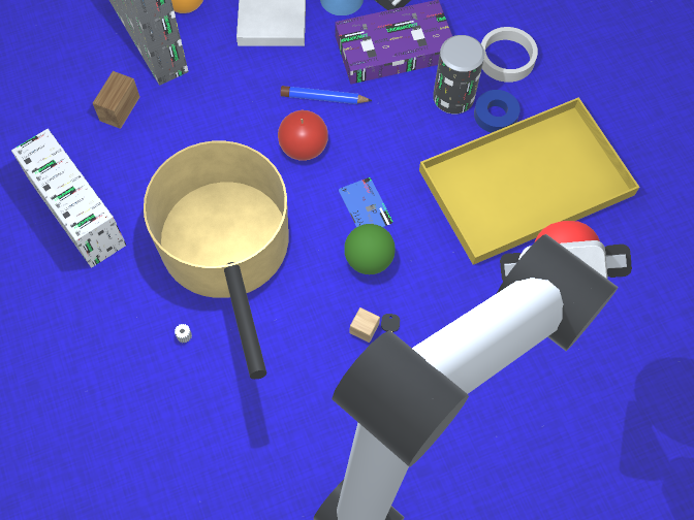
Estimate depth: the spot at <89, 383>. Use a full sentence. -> In this image, the depth of the spot at <89, 383> is roughly 1.32 meters.
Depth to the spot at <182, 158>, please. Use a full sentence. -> From where the picture was taken, the spot at <182, 158> is about 1.36 meters away.
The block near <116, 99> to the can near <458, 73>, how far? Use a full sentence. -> A string stretched from the block near <116, 99> to the can near <458, 73> would measure 0.52 meters.
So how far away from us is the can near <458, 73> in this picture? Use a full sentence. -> Relative to the camera, the can near <458, 73> sits at a depth of 1.41 meters.
